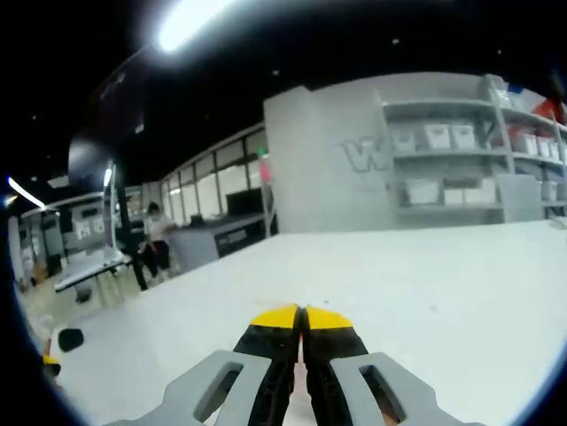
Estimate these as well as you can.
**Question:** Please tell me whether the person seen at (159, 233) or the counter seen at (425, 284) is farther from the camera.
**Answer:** Probably the person.

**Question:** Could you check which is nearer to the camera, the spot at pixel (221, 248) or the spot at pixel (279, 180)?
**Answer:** It's the spot at pixel (221, 248).

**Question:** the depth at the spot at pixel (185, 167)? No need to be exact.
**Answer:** Approximately 4.6 m.

